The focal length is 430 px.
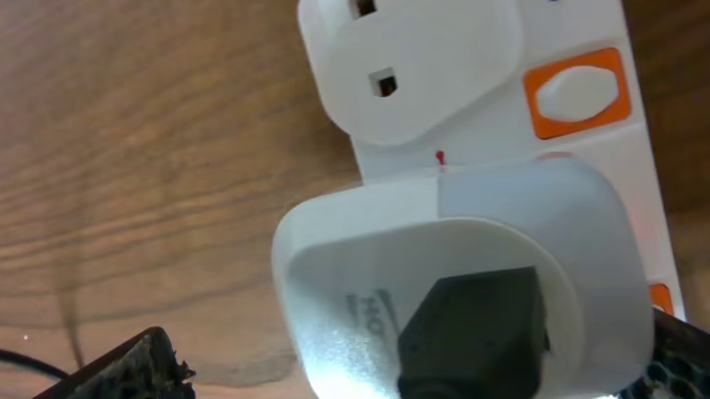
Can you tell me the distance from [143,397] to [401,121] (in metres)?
0.078

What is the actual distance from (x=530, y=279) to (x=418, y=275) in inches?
0.75

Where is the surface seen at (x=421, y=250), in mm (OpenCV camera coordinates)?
(11, 9, 73)

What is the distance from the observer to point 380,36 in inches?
3.84

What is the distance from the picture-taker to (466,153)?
97mm

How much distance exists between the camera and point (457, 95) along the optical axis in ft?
0.306

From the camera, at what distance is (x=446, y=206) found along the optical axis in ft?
0.236

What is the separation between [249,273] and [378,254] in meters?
0.096

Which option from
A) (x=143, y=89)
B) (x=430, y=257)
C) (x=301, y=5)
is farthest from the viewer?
(x=143, y=89)

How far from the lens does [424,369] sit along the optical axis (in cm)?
4.5

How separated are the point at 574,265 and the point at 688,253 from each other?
7.1 cm

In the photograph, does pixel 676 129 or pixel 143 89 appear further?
pixel 143 89

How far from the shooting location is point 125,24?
0.158 metres

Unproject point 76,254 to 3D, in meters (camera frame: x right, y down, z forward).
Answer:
(-0.120, 0.024, 0.191)

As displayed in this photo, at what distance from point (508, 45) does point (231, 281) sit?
0.414ft

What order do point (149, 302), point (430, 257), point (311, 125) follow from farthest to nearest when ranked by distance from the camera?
point (149, 302)
point (311, 125)
point (430, 257)

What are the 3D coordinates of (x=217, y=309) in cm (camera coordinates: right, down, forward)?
(-5.3, 4.2, 17.0)

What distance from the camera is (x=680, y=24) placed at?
0.101 m

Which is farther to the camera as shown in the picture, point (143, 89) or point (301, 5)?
point (143, 89)

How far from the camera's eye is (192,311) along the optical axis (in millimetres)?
175

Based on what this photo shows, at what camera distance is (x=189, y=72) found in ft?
0.501

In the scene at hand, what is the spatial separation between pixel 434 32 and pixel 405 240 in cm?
4.8

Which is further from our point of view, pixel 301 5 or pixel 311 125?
pixel 311 125
